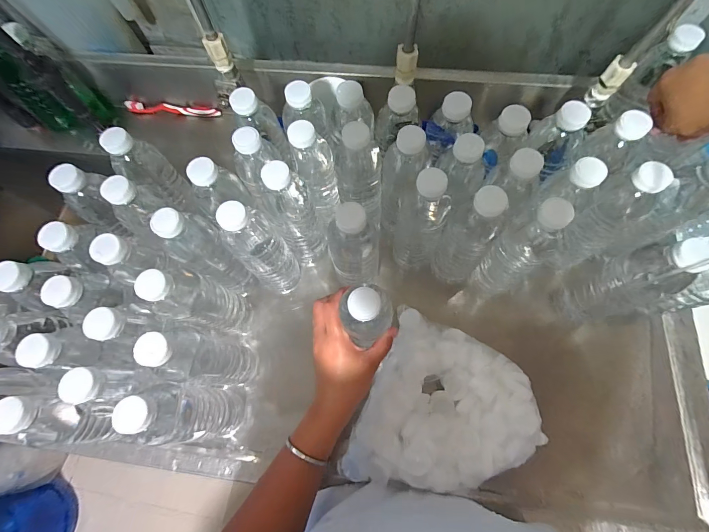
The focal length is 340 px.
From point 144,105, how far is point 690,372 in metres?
1.012

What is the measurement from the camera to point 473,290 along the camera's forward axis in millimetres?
517

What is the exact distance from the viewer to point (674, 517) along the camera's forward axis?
1.338 ft

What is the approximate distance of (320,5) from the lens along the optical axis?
1.759ft

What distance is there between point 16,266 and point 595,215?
697mm

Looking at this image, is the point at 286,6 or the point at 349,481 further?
the point at 286,6

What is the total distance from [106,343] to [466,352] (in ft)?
1.337

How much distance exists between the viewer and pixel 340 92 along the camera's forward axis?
0.393 meters

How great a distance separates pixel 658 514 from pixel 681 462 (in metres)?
0.072

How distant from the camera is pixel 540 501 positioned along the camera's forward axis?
42.5 centimetres

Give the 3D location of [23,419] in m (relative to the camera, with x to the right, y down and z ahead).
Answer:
(-0.295, 0.136, 0.301)

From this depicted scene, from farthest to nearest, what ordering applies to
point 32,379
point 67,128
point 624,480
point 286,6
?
point 67,128
point 286,6
point 624,480
point 32,379

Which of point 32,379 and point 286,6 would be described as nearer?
point 32,379

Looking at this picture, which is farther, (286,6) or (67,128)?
(67,128)

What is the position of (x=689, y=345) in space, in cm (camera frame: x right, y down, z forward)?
(46.4, 11.0, 46.7)

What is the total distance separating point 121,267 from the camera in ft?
1.171

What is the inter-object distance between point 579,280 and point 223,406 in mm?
544

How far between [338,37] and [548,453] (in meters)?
0.718

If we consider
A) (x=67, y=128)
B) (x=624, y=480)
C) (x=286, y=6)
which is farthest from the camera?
(x=67, y=128)

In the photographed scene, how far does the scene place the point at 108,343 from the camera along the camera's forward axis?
1.120ft

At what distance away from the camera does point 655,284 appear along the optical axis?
1.184ft

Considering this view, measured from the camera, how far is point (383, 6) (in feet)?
1.710

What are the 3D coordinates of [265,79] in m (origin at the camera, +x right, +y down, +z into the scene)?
(-0.152, -0.319, 0.577)
